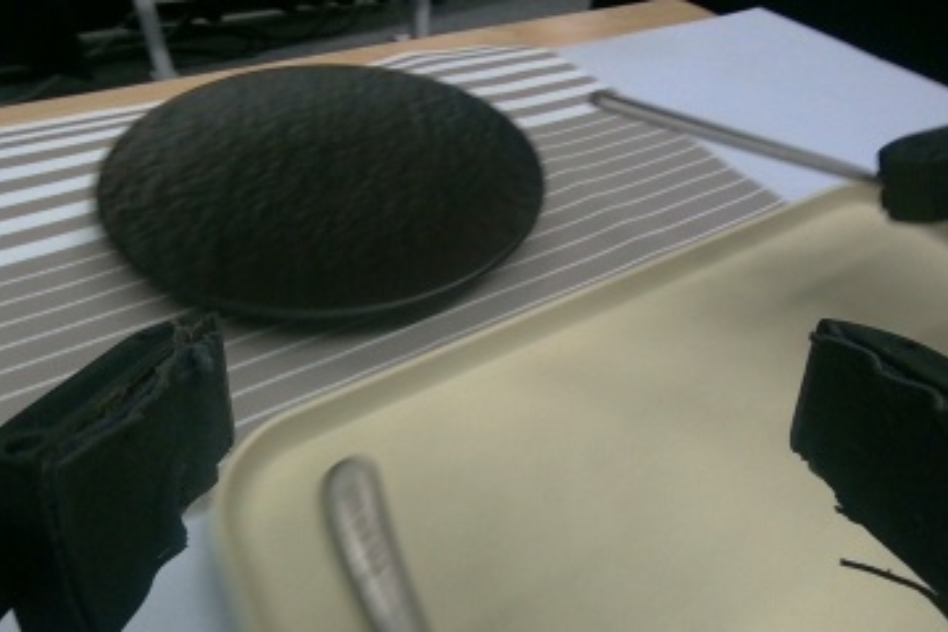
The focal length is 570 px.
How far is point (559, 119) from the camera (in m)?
0.37
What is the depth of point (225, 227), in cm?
25.6
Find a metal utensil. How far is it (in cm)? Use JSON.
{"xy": [728, 135], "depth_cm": 36.7}
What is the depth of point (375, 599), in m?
0.16
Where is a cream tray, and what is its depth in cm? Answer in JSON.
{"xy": [638, 435], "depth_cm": 20.7}
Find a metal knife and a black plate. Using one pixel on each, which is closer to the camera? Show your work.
Metal knife: pixel (362, 541), depth ≈ 17.0 cm
Black plate: pixel (325, 185), depth ≈ 28.7 cm
Depths: 17.0 < 28.7
Closer: metal knife
